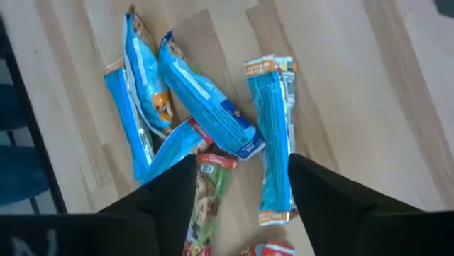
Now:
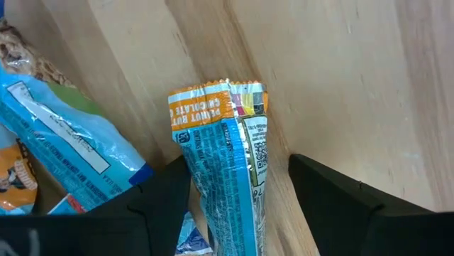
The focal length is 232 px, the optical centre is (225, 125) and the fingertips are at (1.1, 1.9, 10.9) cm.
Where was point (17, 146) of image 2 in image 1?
[168, 93]
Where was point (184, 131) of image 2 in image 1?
[251, 77]
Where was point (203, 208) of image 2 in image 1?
[257, 119]
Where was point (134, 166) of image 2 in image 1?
[222, 97]
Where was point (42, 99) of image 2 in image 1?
[184, 67]
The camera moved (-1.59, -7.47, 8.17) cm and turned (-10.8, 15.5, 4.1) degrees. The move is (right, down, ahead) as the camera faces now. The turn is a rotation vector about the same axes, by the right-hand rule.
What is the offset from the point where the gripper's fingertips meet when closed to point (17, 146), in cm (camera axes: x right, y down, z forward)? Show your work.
In image 1: (168, 93)
Lens distortion: small
Corrected for the turn = (168, 93) rotated by (10.8, -15.5, -4.1) degrees = (86, 47)
Disparity in y = 47 - 146 = -99 px
Pixels from centre = 47 - 125 = -78 px
Depth = (focal length * move down - pixels from centre * move ahead) / disparity = (232 * (-7.47) - (-78) * 8.17) / (-99) = (-1733.04 - (-637.26)) / (-99) = -1095.78 / (-99) = 11.1 cm
Right of the camera = (x - centre x) * depth / focal length = (17 - 225) * 11.1 / 232 = -10.0 cm
Down from the camera = (y - centre y) * depth / focal length = (146 - 125) * 11.1 / 232 = 1.0 cm
From the fingertips = (right, down, depth) - fingertips = (-10.0, 1.0, 11.1) - (1.1, 1.9, 10.9) = (-11.1, -0.9, 0.2) cm
Between the fingers? no
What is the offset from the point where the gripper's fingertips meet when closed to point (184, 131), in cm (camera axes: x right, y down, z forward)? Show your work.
In image 1: (251, 77)
Lens distortion: small
Corrected for the turn = (251, 77) rotated by (10.8, -15.5, -4.1) degrees = (182, 29)
Disparity in y = 29 - 131 = -102 px
Pixels from centre = 29 - 125 = -96 px
Depth = (focal length * move down - pixels from centre * move ahead) / disparity = (232 * (-7.47) - (-96) * 8.17) / (-102) = (-1733.04 - (-784.32)) / (-102) = -948.72 / (-102) = 9.3 cm
Right of the camera = (x - centre x) * depth / focal length = (184 - 225) * 9.3 / 232 = -1.6 cm
Down from the camera = (y - centre y) * depth / focal length = (131 - 125) * 9.3 / 232 = 0.2 cm
From the fingertips = (right, down, depth) - fingertips = (-1.6, 0.2, 9.3) - (1.1, 1.9, 10.9) = (-2.7, -1.7, -1.6) cm
Between the fingers? no
